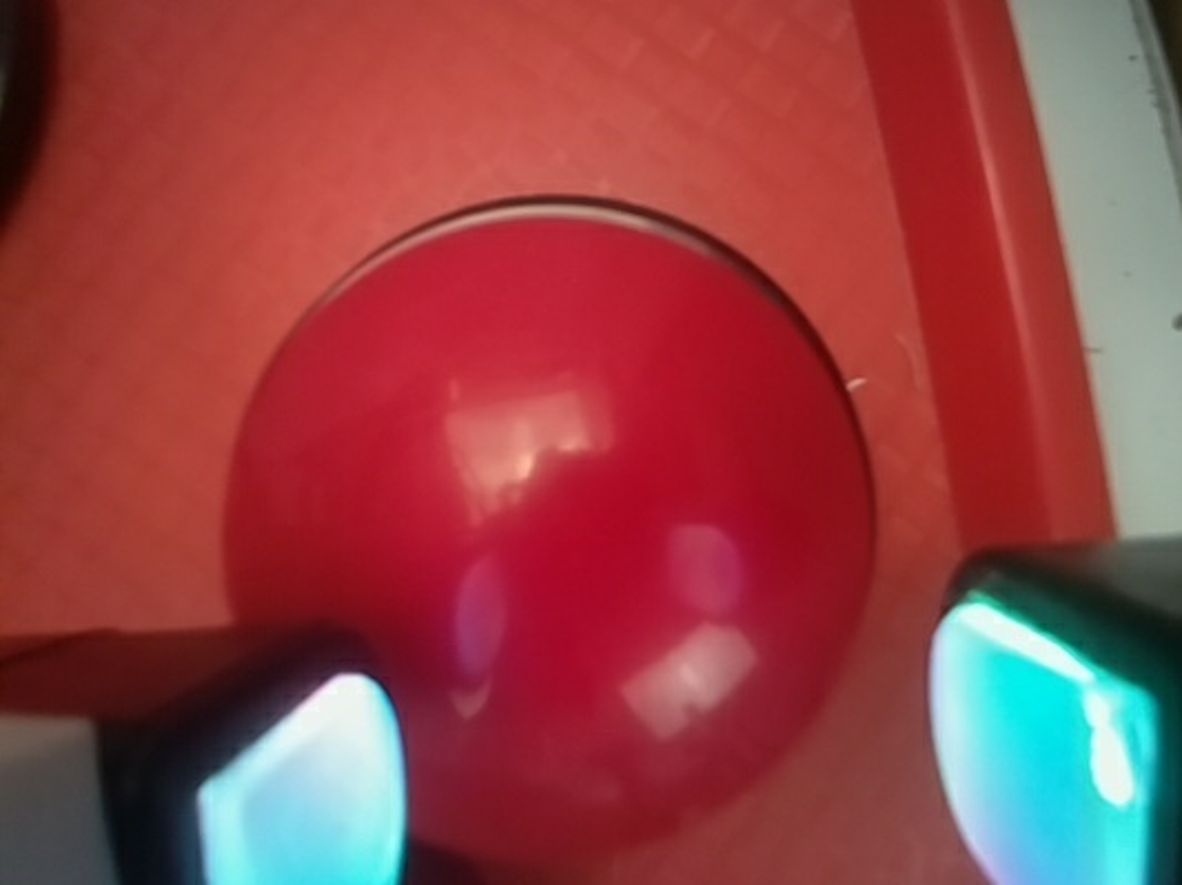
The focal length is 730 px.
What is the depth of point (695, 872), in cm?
11.4
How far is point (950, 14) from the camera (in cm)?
10.1
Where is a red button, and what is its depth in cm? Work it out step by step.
Position in the image: (555, 529)
Endpoints: (355, 273), (770, 764)
Size in the image = √((770 − 355)² + (764 − 273)²) = 643 px
True size ≈ 7.1 cm
Distance = focal length × true size / size in the image = 730 × 7.1 / 643 = 8.1 cm
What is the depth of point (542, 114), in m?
0.113
